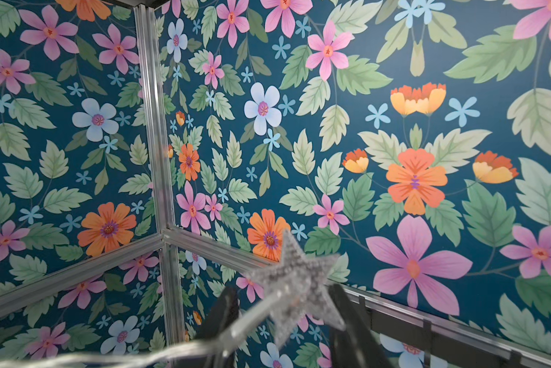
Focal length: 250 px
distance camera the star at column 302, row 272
roughly 88 millimetres
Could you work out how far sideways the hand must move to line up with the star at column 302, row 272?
9 millimetres right
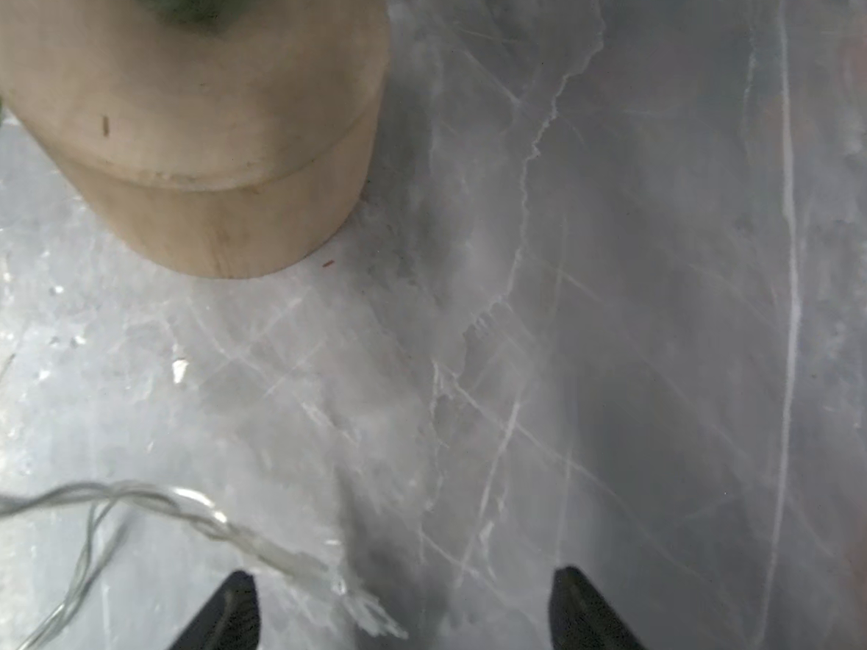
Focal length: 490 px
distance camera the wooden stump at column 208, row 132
roughly 111 millimetres
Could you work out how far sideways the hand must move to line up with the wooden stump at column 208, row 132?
42 millimetres left
